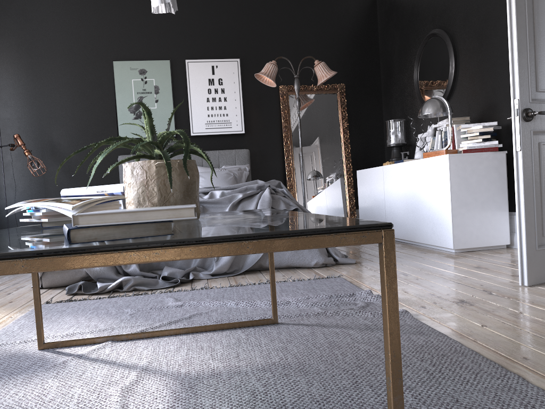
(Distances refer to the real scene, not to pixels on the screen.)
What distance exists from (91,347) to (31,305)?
1325mm

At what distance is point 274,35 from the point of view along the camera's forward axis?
6.80 m

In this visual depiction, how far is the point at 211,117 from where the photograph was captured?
262 inches

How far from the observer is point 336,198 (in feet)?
22.5

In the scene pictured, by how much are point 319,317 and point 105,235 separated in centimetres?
164

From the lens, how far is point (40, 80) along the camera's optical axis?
6.32 metres

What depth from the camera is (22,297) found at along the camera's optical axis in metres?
3.46

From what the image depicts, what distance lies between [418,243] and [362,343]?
10.7ft

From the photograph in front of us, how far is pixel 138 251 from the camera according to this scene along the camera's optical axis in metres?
0.78

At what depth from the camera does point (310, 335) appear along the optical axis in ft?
6.75

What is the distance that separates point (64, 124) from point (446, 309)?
570cm

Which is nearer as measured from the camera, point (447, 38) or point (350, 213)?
point (447, 38)

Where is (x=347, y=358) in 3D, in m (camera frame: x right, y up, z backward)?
(0.28, -0.54, -1.75)

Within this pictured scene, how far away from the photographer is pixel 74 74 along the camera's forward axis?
6383 millimetres

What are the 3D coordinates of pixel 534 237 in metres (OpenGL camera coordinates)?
(1.53, -0.14, -2.75)

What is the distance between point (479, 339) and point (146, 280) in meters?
2.33

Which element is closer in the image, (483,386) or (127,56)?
(483,386)

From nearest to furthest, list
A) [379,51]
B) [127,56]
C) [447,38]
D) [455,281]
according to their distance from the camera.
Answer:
[455,281] → [447,38] → [127,56] → [379,51]

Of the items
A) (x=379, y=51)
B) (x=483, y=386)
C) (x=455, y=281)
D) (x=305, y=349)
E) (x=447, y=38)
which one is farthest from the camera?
(x=379, y=51)

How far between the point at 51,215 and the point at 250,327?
1071 mm

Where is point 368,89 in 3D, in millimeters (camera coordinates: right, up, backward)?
(1436, 1856, -7054)

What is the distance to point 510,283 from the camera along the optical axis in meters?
2.87

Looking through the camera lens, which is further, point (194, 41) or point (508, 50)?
point (194, 41)
